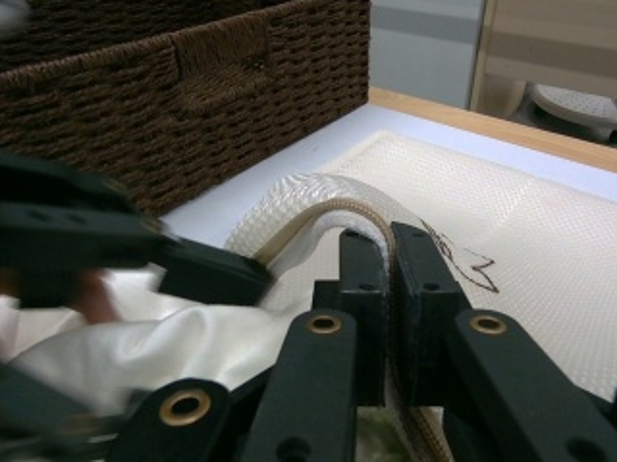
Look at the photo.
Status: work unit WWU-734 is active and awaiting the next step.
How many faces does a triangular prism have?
A triangular prism has five faces.
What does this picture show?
It shows a black gripper pinching the edge of a white fabric item on a table, with a brown woven basket behind it.
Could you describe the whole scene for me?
Dark gripper fingers with brass-coloured fittings are pinching the edge of a white, textured fabric item that has a tan zipper-like strip along it. More of the pale mesh-like fabric, with a dark line design on it, lies flat on a white surface with a wooden edge. A dark brown woven basket stands behind it on the left.
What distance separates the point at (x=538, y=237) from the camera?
26.4 cm
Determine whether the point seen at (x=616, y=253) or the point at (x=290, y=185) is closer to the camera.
the point at (x=290, y=185)
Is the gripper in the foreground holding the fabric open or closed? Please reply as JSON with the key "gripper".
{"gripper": "closed"}
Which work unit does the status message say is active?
The active work unit is WWU-734.
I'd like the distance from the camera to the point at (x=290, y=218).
14.7 cm
